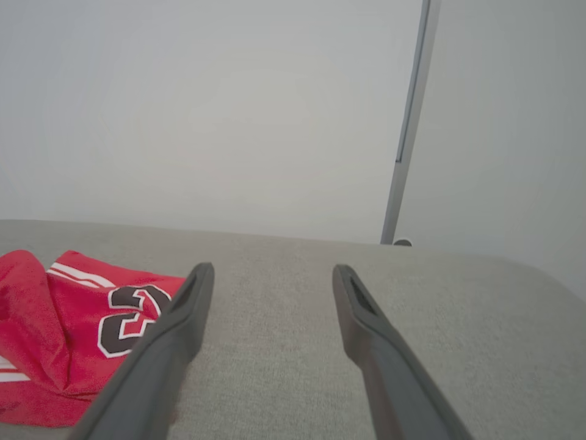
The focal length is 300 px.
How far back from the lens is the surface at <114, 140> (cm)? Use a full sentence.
The z-distance from the camera to the surface at <114, 140> is 55.5 cm.
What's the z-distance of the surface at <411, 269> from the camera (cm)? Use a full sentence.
From where the picture was taken, the surface at <411, 269> is about 40.5 cm away.
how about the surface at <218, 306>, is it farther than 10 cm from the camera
Yep
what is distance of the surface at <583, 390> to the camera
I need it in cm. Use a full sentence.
The surface at <583, 390> is at a depth of 25.2 cm.
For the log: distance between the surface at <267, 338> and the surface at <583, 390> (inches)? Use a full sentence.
The surface at <267, 338> and the surface at <583, 390> are 10.5 in apart.
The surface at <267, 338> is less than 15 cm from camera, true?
Nope
